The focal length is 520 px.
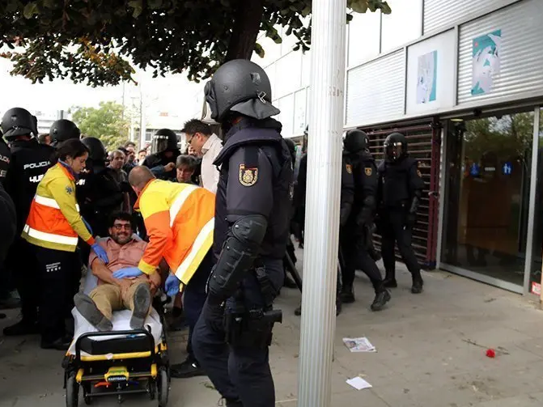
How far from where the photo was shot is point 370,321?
18.1 feet

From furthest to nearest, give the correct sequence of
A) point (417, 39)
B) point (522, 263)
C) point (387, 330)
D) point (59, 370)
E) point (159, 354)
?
point (417, 39) > point (522, 263) > point (387, 330) > point (59, 370) > point (159, 354)

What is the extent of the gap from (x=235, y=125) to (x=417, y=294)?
184 inches

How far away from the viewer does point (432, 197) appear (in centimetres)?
807

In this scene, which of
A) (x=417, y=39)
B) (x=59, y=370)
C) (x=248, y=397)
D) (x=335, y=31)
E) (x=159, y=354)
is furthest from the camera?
(x=417, y=39)

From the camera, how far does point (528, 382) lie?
3.94 meters

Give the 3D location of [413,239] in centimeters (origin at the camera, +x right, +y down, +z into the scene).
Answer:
(236, 61, 864)

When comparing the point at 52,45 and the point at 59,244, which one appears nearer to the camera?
the point at 59,244

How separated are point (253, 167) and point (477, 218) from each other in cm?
601

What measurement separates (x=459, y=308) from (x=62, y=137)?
5.11m

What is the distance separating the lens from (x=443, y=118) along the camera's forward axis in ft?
25.9

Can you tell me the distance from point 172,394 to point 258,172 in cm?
203

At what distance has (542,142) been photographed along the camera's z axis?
6161mm

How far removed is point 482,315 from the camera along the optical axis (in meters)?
5.76

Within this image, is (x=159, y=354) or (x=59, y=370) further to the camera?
(x=59, y=370)

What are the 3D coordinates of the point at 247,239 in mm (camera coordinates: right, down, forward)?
(-115, 172, 2436)

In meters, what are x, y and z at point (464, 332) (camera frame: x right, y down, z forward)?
(1.92, 1.28, 5.17)

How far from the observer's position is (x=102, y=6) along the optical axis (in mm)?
4679

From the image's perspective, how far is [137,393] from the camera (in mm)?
3634

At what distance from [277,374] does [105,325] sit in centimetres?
140

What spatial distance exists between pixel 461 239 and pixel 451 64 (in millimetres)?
2615

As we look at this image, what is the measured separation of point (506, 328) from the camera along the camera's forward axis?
524 centimetres
